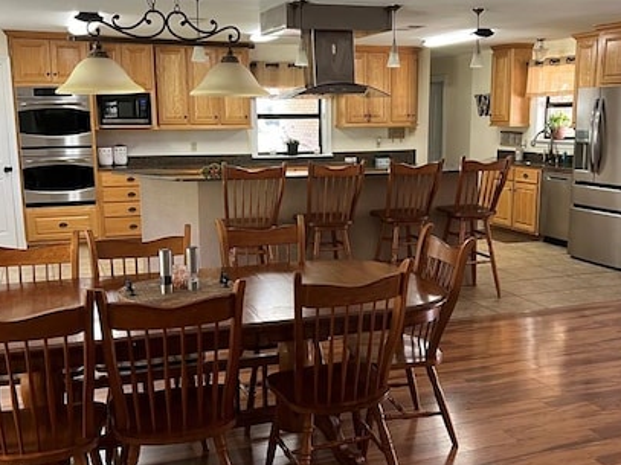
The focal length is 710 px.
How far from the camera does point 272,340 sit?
8.64 ft

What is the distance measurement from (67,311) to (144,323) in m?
0.23

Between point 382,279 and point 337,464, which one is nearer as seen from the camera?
point 382,279

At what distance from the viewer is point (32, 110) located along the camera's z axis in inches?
292

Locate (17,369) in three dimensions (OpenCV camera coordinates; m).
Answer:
(-0.95, 0.45, 2.31)

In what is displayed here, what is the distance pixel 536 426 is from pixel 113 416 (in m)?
1.98

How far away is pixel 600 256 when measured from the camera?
265 inches

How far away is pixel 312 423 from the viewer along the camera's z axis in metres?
2.65

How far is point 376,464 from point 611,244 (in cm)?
448

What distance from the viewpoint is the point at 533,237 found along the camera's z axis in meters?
8.25

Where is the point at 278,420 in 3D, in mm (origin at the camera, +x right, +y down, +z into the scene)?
(-133, 787, 2951)

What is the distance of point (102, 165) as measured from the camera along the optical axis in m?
7.90

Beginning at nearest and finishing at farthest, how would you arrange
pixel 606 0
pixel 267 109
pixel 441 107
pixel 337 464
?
1. pixel 337 464
2. pixel 606 0
3. pixel 267 109
4. pixel 441 107

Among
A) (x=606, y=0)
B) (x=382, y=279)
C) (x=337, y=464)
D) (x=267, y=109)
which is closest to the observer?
(x=382, y=279)

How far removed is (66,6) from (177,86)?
2.38 m

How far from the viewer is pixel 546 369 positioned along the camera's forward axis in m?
4.06

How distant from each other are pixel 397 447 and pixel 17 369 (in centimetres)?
167

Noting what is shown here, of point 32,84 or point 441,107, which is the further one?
point 441,107

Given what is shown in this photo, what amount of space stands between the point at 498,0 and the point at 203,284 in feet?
11.8

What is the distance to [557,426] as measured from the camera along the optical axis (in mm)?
3325

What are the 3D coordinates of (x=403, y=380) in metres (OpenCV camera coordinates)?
(0.52, 0.82, 3.89)

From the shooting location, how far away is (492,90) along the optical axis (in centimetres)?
899

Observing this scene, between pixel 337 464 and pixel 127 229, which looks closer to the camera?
pixel 337 464
